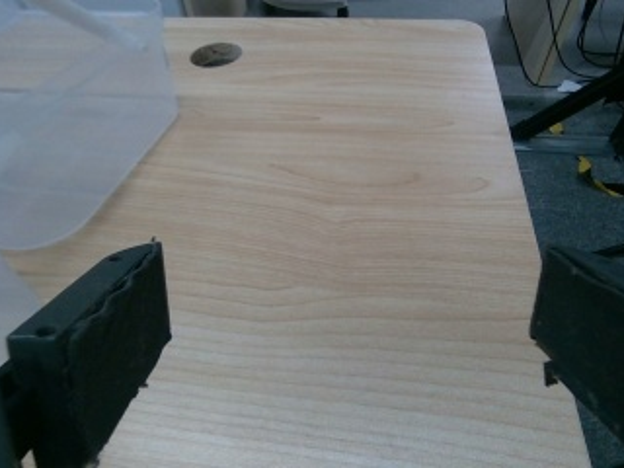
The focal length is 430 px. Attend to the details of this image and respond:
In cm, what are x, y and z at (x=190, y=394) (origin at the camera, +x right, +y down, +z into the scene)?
(-5.4, 7.1, 18.7)

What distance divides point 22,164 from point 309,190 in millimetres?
154

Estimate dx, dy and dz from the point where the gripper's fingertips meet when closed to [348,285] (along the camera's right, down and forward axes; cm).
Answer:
(1.0, 2.0, 10.8)

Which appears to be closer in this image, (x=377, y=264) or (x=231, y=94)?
(x=377, y=264)

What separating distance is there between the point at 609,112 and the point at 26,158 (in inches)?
60.40

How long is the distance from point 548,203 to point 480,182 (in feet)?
3.10

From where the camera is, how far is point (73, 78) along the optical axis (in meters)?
0.22

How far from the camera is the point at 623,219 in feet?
3.35

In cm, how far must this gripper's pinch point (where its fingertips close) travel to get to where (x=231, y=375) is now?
10.8

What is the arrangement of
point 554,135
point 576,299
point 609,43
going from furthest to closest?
point 609,43
point 554,135
point 576,299

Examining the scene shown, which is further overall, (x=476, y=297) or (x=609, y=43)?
(x=609, y=43)

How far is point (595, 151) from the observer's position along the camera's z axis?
1.18 meters

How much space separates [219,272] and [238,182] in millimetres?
73

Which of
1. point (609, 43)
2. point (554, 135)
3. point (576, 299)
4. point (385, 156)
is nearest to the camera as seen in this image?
point (576, 299)

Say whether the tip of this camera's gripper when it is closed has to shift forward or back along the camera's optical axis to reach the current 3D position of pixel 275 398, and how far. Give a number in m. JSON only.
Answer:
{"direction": "forward", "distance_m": 0.071}

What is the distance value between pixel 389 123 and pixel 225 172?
125mm

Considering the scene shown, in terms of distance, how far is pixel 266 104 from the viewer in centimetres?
34.0

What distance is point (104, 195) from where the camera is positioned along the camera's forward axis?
257 mm

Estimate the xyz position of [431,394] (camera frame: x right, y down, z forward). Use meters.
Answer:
(0.051, 0.069, 0.180)

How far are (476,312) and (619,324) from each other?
0.466 feet

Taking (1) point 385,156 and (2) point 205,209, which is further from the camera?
(1) point 385,156

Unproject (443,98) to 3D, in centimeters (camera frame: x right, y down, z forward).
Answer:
(10.3, -10.6, 33.1)

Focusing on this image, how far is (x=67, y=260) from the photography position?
0.24m

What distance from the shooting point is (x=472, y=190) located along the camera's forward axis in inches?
10.34

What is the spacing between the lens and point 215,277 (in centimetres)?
22.9

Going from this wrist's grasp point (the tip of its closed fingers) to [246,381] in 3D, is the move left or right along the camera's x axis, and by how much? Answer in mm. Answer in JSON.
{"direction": "left", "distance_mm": 38}

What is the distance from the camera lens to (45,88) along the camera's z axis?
0.677ft
